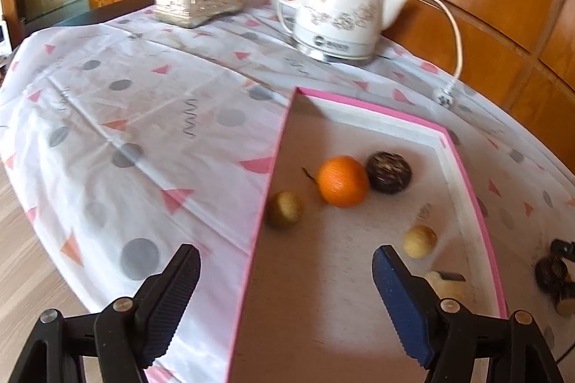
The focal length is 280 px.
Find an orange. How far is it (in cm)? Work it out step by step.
Location: (342, 178)
Edges: (334, 157), (350, 206)
Span in pixels = √((350 - 334)² + (206 - 157)²) = 52 px
True span ≈ 3.8 cm
Depth = focal length × true span / span in pixels = 280 × 3.8 / 52 = 20.5 cm
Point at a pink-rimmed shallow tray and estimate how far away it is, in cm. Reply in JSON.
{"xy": [322, 369], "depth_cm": 13.4}
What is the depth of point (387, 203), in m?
0.231
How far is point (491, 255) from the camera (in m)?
0.176
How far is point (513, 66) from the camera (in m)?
0.364
